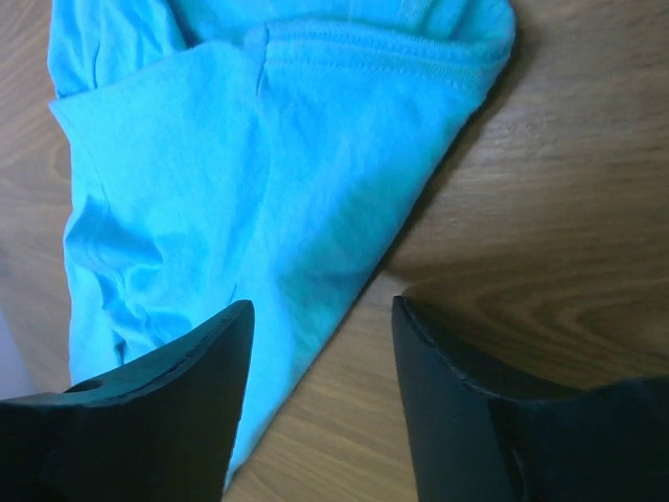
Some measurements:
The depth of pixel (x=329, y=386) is 0.195 m.
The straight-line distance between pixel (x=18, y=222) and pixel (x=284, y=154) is 0.484 m.
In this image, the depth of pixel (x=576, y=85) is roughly 0.097 m.
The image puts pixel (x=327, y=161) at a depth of 0.141 m.
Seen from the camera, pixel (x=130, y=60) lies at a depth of 0.203 m.
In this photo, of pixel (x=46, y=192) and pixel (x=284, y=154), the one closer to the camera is pixel (x=284, y=154).
